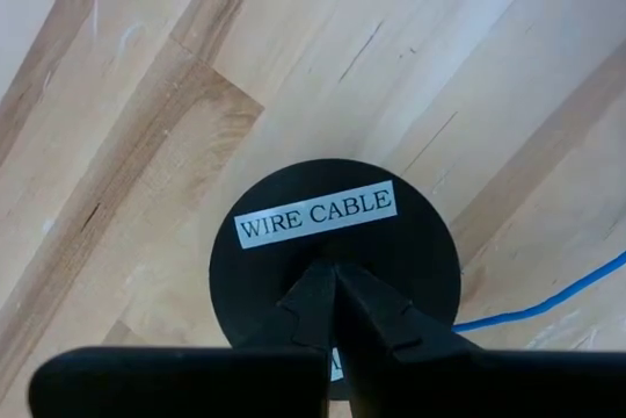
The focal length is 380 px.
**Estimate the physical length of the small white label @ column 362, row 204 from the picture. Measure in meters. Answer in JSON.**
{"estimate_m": 0.050}

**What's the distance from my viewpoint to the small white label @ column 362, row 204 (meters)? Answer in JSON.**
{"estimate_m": 0.113}

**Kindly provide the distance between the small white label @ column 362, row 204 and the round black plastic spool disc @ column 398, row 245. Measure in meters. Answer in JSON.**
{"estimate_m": 0.017}

